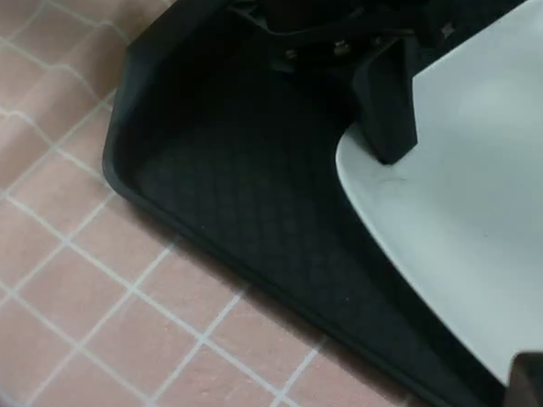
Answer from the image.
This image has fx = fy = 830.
- distance camera to the surface at (365, 64) (mm): 383
- which nearer the surface at (275, 236) vs the surface at (165, 0): surface at (275, 236)
- the surface at (329, 353) depth (from camera) (mm): 408
- range the surface at (329, 353) to the surface at (361, 250) (mm): 58
- the surface at (361, 250) range from camera (mm): 433
- the surface at (165, 0) to the surface at (365, 64) straight line (mm): 193
- range to the surface at (513, 317) (mm): 409
